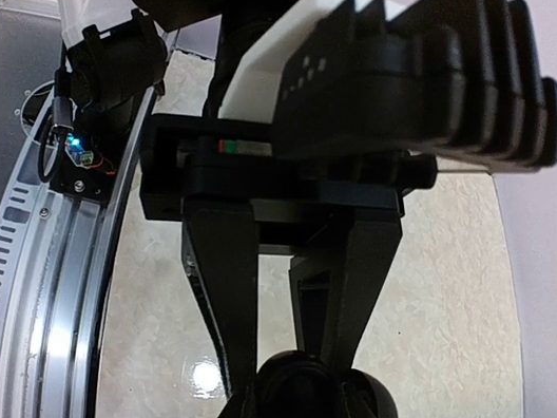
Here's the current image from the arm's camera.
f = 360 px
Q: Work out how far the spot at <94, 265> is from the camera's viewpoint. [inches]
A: 12.7 in
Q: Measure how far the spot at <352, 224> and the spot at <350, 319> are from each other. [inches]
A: 1.2 in
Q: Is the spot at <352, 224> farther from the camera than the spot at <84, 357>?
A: nope
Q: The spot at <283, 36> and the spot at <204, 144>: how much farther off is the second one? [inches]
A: 1.4 in
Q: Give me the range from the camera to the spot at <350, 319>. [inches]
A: 4.3 in
